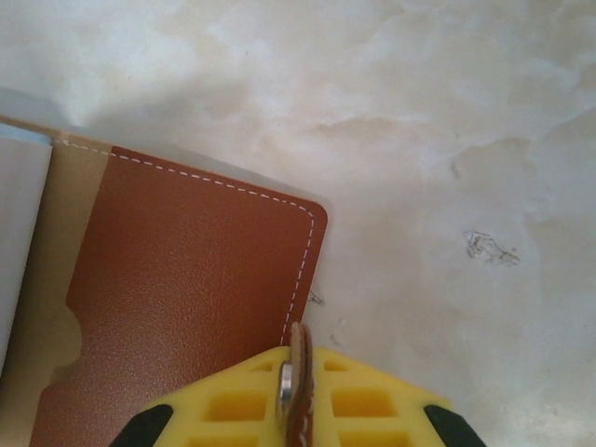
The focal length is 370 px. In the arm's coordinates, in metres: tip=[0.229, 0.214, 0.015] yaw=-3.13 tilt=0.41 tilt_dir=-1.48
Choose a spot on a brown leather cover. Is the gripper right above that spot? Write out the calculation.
Brown leather cover: pixel (187, 308)
Spot straight below the gripper: (301, 353)
Gap right in the picture ≈ -0.031 m
Gap up in the picture ≈ 0.012 m
Picture right, in the arm's axes = (cos(yaw), sin(yaw)) = (cos(-3.13), sin(-3.13)) = (-1.000, -0.012)
Picture up, in the arm's axes = (-sin(yaw), cos(yaw)) = (0.012, -1.000)
Move = gap right × picture right + gap up × picture up = -0.031 × (-1.000, -0.012) + 0.012 × (0.012, -1.000) = (0.031, -0.012) m
New position = tip + move = (0.229, 0.214) + (0.031, -0.012) = (0.260, 0.202) m
Length of the move = √(0.031² + (-0.012)²) = 0.033 m
Lined up (within 0.02 m)? 0.033 ≥ 0.02, so no
